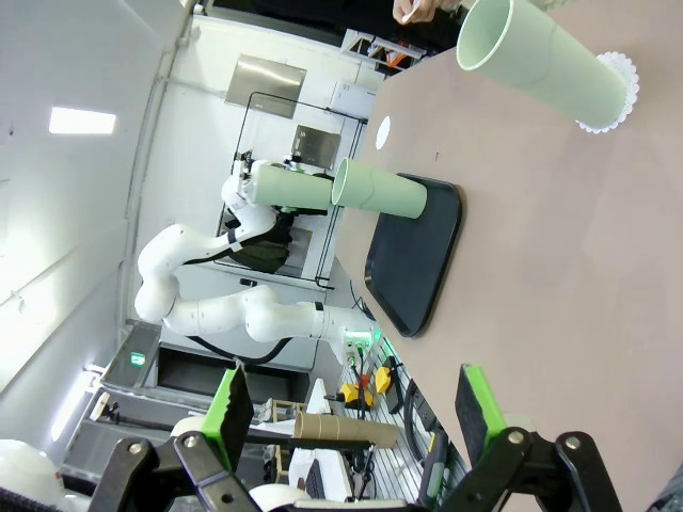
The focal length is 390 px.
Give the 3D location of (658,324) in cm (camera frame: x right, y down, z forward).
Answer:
(24.6, 4.7, 22.8)

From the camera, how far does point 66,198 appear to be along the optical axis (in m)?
2.491

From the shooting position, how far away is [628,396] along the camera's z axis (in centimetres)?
24.0

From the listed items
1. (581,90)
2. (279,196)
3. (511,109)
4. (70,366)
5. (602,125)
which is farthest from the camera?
(70,366)

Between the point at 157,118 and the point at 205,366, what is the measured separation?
10.173 ft

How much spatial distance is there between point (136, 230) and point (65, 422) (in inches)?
93.62

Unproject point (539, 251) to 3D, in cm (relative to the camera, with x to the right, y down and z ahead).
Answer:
(21.4, -1.5, 38.6)

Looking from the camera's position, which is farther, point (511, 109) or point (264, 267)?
point (264, 267)

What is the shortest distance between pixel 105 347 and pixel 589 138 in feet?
15.254

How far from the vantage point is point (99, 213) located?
315.0cm

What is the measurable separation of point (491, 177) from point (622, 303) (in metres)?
0.281

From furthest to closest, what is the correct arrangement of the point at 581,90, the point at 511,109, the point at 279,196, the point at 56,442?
1. the point at 56,442
2. the point at 279,196
3. the point at 511,109
4. the point at 581,90

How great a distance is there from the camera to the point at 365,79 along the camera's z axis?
4.137 meters

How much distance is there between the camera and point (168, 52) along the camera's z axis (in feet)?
11.689

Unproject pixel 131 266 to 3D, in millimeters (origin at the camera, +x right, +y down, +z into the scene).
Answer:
(-2580, 14, 4221)

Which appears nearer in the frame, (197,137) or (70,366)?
(70,366)

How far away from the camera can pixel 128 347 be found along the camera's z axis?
415.0cm

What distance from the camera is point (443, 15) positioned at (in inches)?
81.49

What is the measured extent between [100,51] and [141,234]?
2382 millimetres

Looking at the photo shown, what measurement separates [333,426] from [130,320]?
14.924 ft

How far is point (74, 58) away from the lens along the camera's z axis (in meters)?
1.998

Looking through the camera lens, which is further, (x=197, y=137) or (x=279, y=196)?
(x=197, y=137)

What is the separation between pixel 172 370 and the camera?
4361 millimetres
